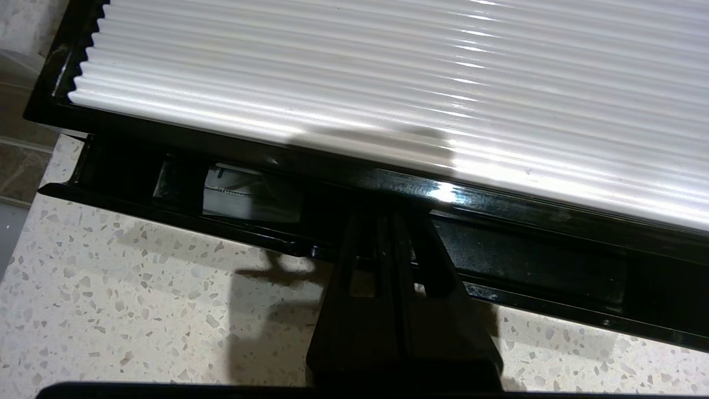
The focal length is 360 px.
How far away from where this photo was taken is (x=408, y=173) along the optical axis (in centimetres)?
9.6

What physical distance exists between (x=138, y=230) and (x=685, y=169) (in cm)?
20.0

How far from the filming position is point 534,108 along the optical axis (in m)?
0.095

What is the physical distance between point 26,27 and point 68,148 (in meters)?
0.055

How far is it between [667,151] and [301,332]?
0.139 m

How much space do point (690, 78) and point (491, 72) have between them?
52 millimetres

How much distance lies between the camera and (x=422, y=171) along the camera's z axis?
0.313 feet

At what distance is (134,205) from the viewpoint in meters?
0.112

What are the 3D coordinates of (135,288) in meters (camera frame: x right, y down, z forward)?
(-0.098, 0.038, 0.160)

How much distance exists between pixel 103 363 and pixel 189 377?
0.040 meters

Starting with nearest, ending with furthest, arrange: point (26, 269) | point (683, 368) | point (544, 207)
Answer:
point (544, 207) < point (683, 368) < point (26, 269)

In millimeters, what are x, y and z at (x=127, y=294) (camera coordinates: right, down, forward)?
(-102, 41, 160)

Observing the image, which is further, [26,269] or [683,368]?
[26,269]

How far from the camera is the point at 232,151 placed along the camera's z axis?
0.098 metres

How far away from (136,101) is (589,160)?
12.5 cm

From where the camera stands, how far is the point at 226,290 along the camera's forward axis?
0.158 metres

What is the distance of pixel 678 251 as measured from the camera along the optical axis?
87 mm

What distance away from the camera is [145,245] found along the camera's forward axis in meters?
0.163

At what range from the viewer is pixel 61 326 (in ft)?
0.521

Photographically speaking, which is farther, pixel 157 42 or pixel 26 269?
pixel 26 269

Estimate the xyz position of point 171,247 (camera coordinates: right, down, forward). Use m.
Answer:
(-0.083, 0.020, 0.163)

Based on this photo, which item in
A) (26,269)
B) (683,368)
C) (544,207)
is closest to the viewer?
(544,207)
